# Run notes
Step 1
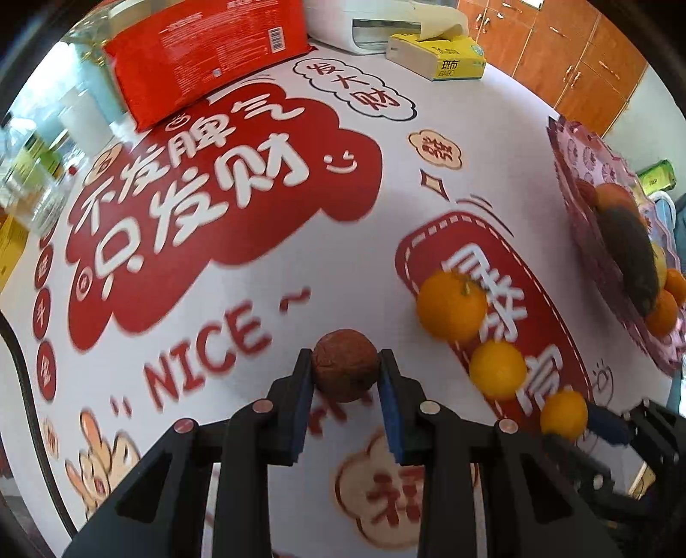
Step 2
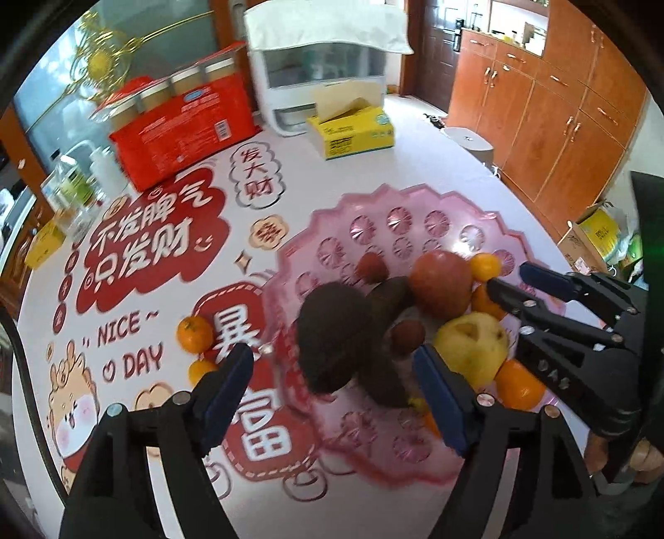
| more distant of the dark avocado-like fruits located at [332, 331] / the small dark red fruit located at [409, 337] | the small dark red fruit |
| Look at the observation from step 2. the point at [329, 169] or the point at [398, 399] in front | the point at [398, 399] |
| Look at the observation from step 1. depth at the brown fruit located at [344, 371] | 10 cm |
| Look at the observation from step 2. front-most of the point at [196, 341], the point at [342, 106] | the point at [196, 341] |
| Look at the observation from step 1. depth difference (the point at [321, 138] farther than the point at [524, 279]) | 4 cm |
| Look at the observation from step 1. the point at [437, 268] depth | 16 cm |
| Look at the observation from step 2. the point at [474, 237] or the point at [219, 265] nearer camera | the point at [474, 237] |
